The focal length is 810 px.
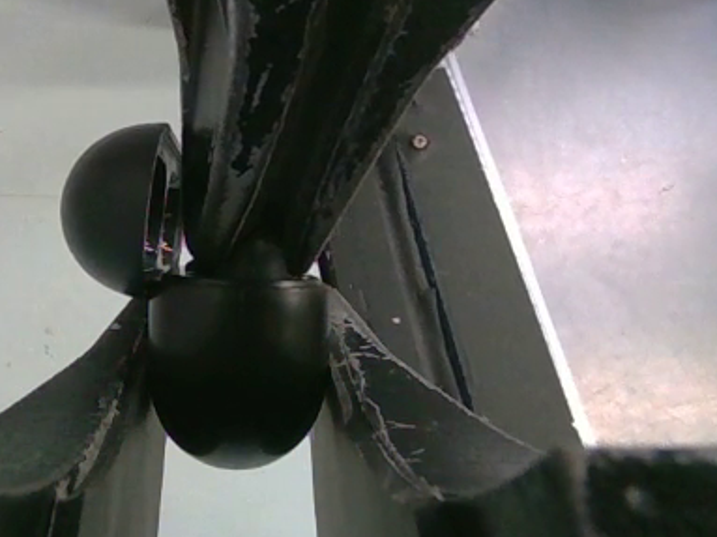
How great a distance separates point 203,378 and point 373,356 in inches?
0.92

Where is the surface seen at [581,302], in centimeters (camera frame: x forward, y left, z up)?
(49.8, -12.9, -1.9)

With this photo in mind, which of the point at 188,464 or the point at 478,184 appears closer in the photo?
the point at 188,464

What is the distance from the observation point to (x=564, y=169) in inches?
21.83

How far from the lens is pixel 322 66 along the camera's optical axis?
82 mm

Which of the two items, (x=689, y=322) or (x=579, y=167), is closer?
(x=689, y=322)

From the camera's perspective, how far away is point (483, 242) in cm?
49.5

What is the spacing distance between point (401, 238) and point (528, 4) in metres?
0.277

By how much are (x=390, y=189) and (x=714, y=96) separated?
0.320 metres

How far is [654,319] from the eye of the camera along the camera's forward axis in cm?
51.2

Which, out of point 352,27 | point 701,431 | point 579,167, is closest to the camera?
point 352,27

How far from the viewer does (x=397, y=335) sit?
0.441 meters

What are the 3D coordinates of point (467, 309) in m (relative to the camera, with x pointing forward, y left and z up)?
(0.464, -0.059, -0.022)

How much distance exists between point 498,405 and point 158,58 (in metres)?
0.285

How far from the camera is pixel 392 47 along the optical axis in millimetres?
81

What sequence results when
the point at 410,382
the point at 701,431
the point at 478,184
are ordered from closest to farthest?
the point at 410,382, the point at 701,431, the point at 478,184

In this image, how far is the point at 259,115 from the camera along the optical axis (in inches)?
3.33

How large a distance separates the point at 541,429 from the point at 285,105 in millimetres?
384

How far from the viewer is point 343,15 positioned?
3.06 inches

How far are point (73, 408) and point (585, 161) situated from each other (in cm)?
51.9

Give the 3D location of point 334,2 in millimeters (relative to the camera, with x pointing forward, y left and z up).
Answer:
(76, 2, 26)

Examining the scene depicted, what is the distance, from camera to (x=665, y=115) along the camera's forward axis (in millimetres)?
625

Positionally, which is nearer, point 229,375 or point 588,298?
point 229,375
